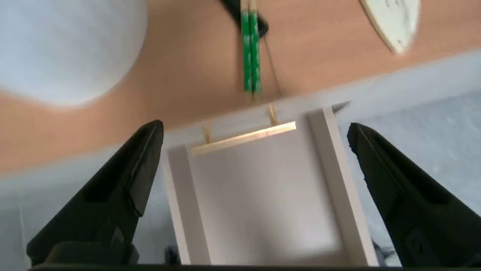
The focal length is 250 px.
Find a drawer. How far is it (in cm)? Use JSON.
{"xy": [266, 210], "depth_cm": 59.3}
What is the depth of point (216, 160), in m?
0.623
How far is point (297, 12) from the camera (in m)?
0.217
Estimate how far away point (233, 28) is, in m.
0.223
